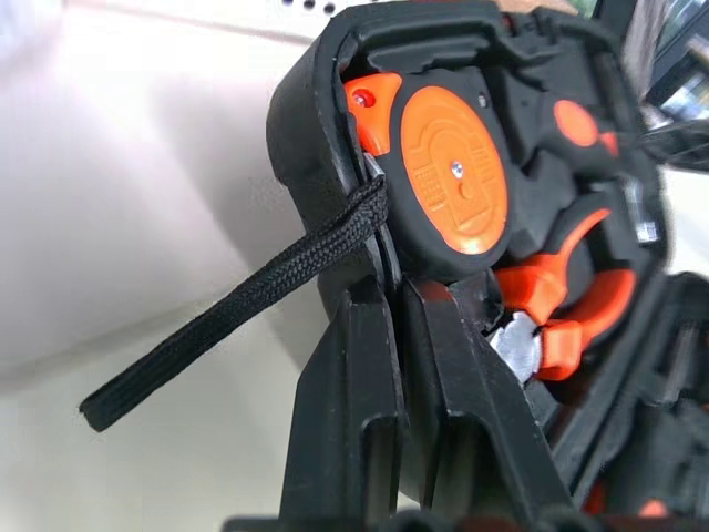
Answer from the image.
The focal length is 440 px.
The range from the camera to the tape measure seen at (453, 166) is 11 cm.
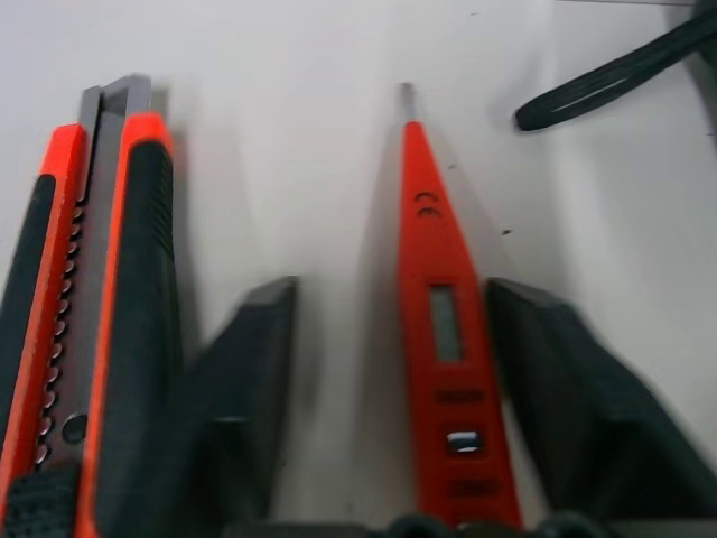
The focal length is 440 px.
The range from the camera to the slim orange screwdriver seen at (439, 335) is 9 cm.
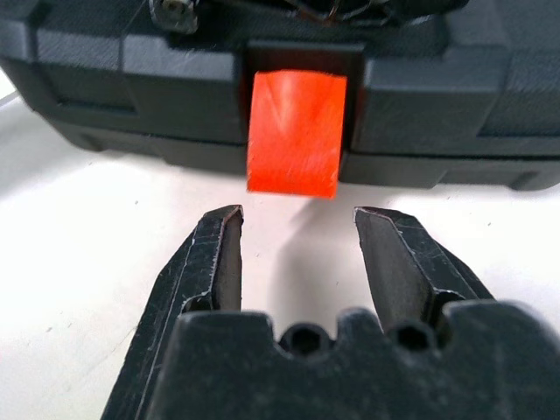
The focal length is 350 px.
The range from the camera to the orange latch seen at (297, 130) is 10 cm.
